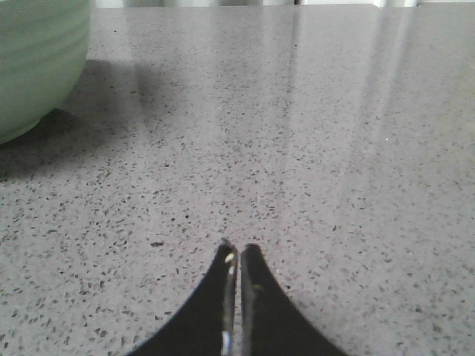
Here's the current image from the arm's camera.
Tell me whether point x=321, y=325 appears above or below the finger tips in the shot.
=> below
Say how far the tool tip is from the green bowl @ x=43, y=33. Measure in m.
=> 0.172 m
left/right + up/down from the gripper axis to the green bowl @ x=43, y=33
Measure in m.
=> 0.106 m to the left, 0.071 m up
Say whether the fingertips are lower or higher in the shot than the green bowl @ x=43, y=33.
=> lower
